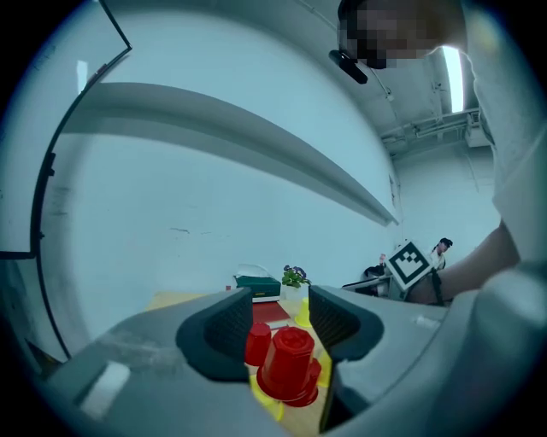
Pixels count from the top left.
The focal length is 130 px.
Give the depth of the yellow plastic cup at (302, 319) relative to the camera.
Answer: About 0.34 metres.
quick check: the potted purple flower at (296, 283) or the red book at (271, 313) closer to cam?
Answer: The red book.
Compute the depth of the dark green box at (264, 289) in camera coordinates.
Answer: About 0.39 metres.
